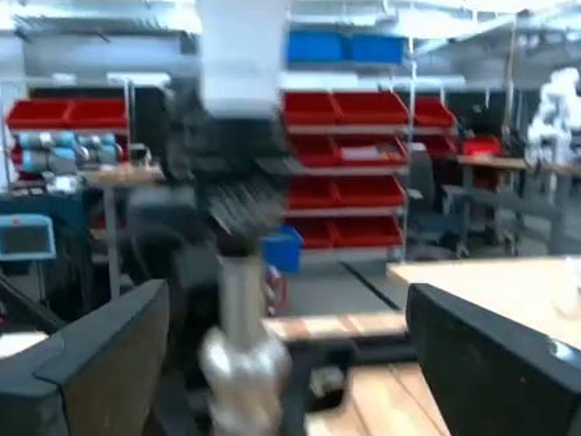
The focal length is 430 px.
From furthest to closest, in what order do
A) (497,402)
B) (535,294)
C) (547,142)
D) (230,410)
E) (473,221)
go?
(473,221) → (547,142) → (535,294) → (230,410) → (497,402)

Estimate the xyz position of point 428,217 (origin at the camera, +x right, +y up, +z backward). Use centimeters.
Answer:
(110.0, 0.5, -357.3)

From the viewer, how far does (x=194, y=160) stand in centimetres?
16.7

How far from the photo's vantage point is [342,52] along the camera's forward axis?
3.084 m

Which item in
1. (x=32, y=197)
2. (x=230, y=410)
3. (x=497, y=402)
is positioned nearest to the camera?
(x=497, y=402)

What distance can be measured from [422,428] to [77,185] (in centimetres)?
202.0

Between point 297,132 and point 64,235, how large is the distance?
166.9 cm

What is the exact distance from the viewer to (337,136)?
314.2cm

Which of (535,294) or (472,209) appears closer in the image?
(535,294)

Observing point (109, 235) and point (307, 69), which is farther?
point (307, 69)

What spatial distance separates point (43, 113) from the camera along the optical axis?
3.225 m

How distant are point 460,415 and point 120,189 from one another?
2.350 m

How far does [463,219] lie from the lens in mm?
3637

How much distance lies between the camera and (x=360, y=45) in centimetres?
310.9

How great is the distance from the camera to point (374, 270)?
3462 mm

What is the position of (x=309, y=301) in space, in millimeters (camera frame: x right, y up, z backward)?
(115, -549, -2861)

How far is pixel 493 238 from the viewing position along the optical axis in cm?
388.6

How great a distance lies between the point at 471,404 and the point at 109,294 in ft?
8.193

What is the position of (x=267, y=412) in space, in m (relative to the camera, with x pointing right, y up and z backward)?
(-0.011, -0.091, -0.199)

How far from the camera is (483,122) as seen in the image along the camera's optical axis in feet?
13.308

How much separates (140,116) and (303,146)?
1.478 meters

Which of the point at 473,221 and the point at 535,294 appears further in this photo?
the point at 473,221

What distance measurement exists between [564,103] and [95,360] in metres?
3.294
